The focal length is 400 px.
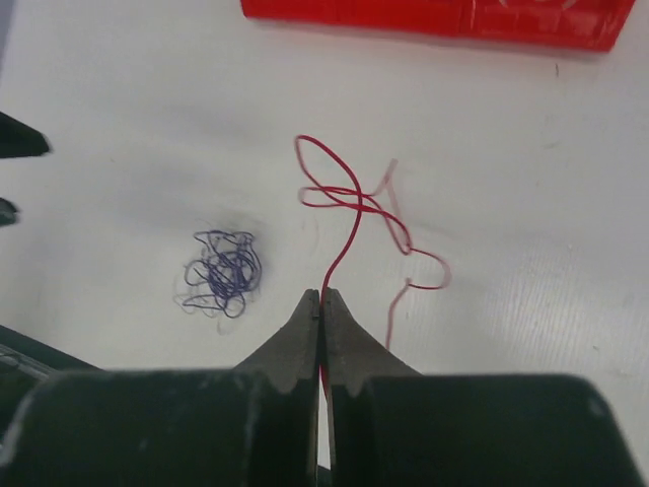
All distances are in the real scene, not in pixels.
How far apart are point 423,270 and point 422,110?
15.8 cm

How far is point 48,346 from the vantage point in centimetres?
55.0

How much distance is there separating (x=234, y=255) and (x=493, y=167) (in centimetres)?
28.4

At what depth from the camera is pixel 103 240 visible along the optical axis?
526 millimetres

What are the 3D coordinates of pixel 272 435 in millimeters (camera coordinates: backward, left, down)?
(-41, 6, 19)

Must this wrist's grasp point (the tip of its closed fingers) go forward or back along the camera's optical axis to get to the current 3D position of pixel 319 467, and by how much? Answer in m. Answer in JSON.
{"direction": "back", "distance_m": 0.065}

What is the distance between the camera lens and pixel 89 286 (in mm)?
528

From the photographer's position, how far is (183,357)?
0.465m

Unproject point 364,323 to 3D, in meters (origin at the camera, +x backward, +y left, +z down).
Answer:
(-0.391, -0.038, 0.073)

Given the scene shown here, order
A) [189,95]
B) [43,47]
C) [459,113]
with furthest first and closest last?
[43,47], [189,95], [459,113]

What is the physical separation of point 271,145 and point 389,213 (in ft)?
0.523

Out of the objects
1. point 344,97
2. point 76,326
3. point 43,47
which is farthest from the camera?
point 43,47

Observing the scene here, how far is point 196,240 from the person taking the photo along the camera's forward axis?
1.549ft

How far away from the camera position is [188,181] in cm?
48.4

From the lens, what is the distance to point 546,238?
0.341 meters

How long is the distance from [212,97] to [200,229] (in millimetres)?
163

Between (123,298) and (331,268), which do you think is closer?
(331,268)

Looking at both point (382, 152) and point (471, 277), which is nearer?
point (471, 277)

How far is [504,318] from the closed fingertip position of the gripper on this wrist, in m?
0.257

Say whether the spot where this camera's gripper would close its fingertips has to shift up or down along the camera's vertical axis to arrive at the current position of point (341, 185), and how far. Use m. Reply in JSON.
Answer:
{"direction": "up", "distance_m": 0.084}

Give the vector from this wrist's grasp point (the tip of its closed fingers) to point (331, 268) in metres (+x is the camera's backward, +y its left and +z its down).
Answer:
(-0.259, -0.007, 0.002)

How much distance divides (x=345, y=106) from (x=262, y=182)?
123 mm

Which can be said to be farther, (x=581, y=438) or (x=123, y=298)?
(x=123, y=298)

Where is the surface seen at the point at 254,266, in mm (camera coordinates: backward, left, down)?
(-440, 80, 19)

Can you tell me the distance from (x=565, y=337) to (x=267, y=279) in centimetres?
28.8

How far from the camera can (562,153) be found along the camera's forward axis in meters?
0.342

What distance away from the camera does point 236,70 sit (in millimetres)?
474
